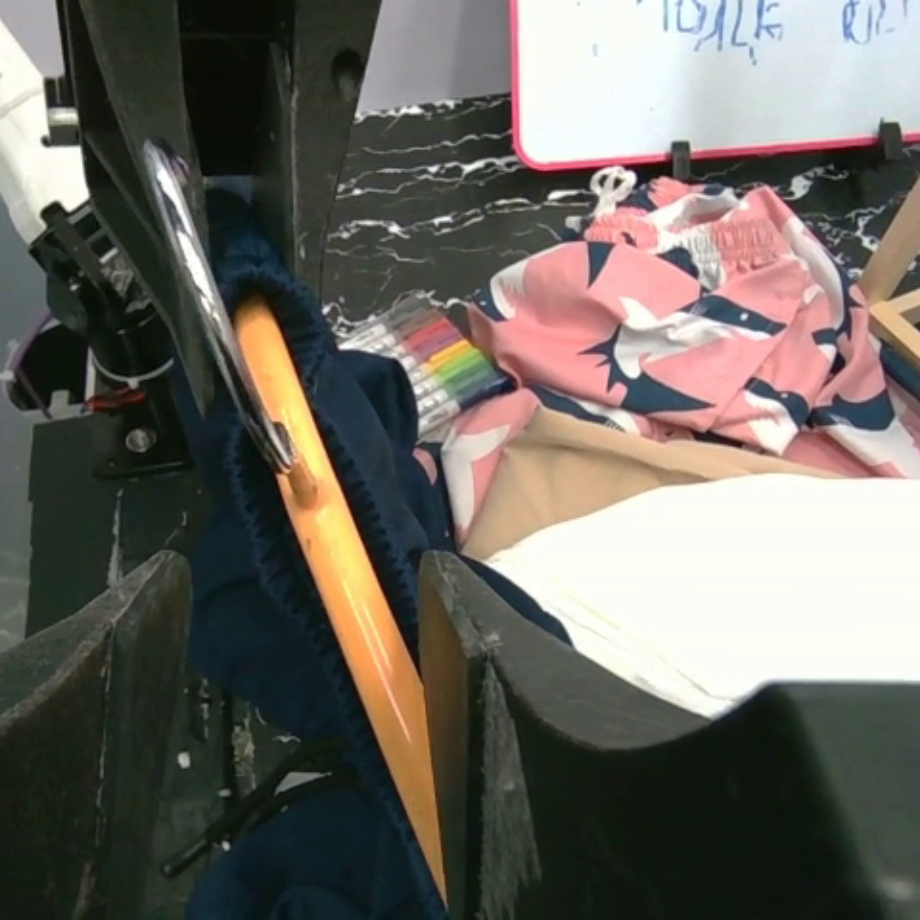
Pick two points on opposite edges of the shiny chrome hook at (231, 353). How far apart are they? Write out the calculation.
Physical span ≈ 7.8 cm
Edge pixels: (151, 141), (277, 473)
Apparent span = √((277 − 151)² + (473 − 141)²) = 355 px
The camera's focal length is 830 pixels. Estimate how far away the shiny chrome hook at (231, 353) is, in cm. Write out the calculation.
Distance = focal length × physical span ÷ apparent span = 830 × 7.8 ÷ 355 = 18.2 cm
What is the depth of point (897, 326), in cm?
51.2
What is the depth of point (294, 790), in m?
0.43
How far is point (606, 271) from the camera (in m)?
0.53
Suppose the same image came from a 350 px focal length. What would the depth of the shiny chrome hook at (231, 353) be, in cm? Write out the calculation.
Distance = focal length × physical span ÷ apparent span = 350 × 7.8 ÷ 355 = 7.7 cm
